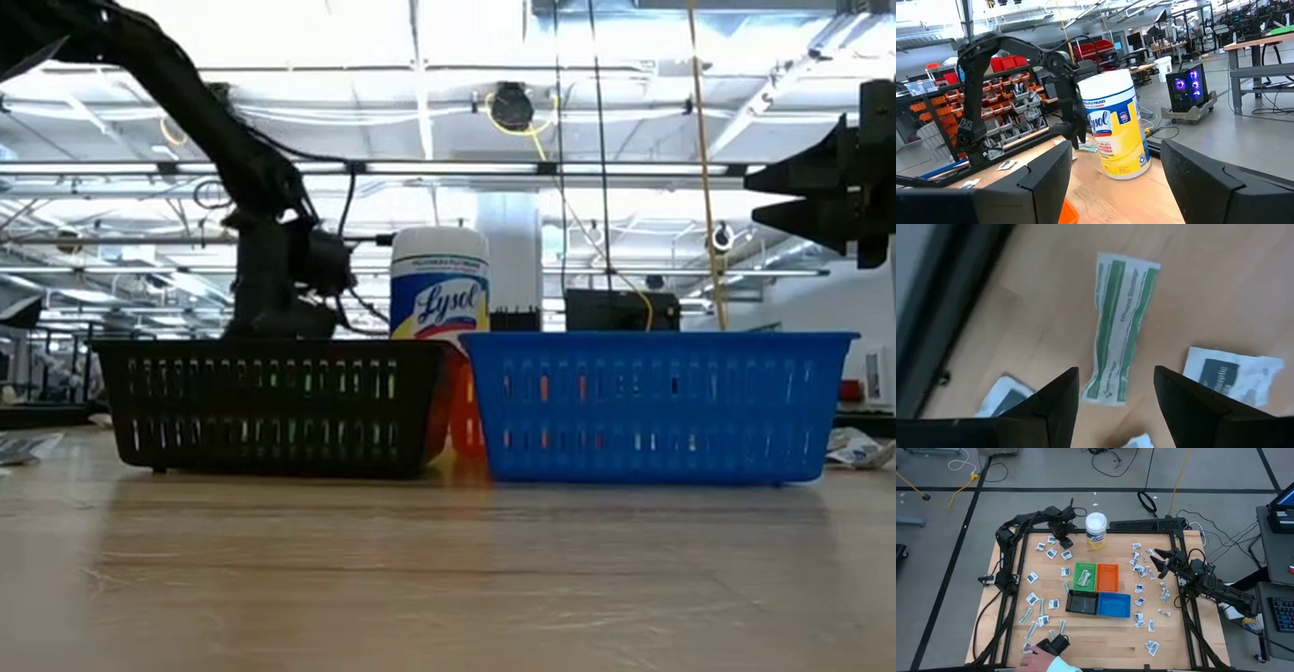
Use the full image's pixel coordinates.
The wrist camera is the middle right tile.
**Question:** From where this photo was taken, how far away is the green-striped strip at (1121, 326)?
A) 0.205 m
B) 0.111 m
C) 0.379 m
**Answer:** B

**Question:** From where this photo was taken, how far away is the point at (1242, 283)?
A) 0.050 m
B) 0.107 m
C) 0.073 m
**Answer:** B

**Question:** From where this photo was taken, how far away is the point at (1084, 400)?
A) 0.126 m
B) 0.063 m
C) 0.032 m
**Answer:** A

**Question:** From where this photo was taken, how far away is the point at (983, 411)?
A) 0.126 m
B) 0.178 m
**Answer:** A

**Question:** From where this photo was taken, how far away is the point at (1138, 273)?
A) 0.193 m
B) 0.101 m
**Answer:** B

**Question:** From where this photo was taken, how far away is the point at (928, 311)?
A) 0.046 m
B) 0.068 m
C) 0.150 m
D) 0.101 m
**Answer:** D

